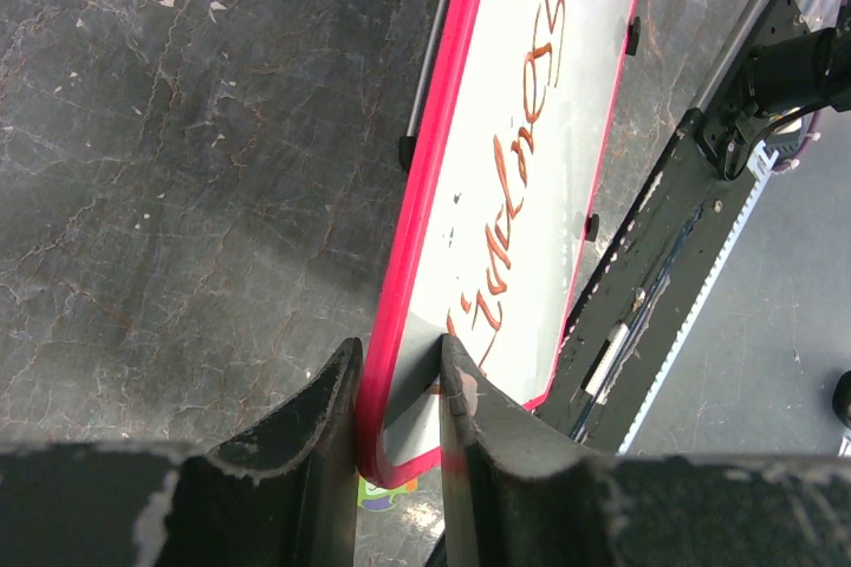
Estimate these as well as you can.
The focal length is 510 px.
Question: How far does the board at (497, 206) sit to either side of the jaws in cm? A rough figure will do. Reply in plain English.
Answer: Estimate: 3 cm right.

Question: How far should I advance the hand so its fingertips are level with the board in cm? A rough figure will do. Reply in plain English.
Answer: 5 cm in the pointing direction.

